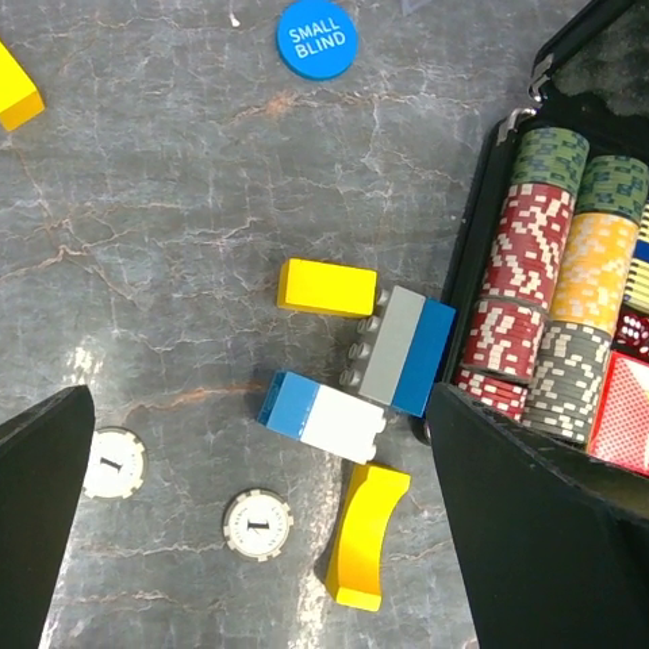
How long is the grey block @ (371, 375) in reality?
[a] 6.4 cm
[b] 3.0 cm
[a]
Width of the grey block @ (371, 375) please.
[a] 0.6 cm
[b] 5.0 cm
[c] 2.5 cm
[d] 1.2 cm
[c]
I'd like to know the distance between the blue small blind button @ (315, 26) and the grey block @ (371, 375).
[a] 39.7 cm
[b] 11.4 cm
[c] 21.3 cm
[c]
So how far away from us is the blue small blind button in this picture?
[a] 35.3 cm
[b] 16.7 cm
[a]
